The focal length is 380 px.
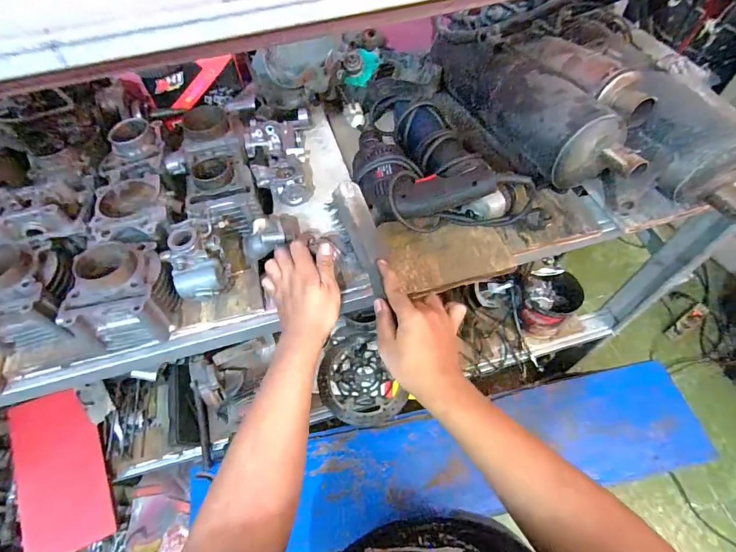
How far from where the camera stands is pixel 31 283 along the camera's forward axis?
18.00 inches

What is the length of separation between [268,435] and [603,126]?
54.0cm

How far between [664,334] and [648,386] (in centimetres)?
68.5

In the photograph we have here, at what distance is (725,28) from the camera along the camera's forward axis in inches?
55.03

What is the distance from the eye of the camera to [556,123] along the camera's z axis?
1.650 feet

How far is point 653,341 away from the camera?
1505mm

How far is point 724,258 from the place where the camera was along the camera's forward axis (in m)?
1.654

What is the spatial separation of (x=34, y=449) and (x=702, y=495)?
189.4cm

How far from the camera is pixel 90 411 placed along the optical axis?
89.3 centimetres

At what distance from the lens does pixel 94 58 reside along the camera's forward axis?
197 mm

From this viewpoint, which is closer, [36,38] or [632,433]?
[36,38]

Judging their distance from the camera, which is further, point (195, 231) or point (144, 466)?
point (144, 466)

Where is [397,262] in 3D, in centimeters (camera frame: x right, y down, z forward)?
(4.2, -2.0, 54.7)

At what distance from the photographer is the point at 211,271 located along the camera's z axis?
0.488 metres

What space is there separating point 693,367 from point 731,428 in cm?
22.4

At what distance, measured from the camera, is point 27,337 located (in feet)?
1.561

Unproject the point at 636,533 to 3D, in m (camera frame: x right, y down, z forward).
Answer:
(0.228, 0.219, 0.325)

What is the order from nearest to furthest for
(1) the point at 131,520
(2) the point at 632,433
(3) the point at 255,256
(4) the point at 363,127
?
1. (3) the point at 255,256
2. (4) the point at 363,127
3. (2) the point at 632,433
4. (1) the point at 131,520

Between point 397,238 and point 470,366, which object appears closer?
point 397,238

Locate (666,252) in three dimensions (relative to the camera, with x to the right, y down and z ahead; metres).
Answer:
(0.684, -0.055, 0.877)

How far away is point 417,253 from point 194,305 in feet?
1.056

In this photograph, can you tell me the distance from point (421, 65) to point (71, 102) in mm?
592

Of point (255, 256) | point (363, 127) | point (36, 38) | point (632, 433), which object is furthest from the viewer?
point (632, 433)
